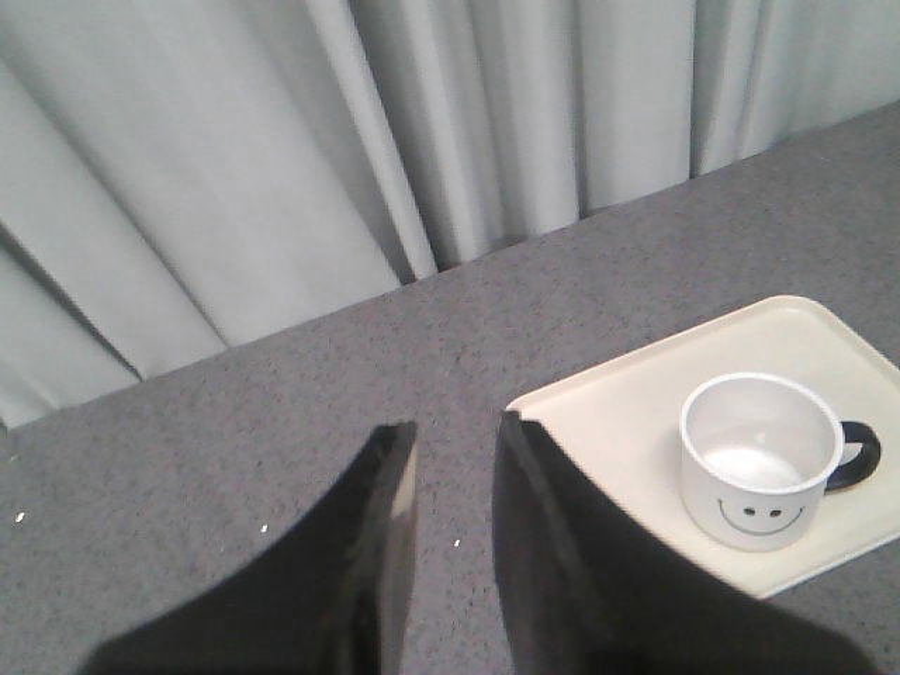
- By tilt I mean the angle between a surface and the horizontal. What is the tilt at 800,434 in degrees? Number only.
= 80
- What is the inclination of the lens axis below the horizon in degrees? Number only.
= 46
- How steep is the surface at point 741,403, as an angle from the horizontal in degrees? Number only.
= 86
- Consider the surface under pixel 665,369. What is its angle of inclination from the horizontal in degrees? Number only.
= 1
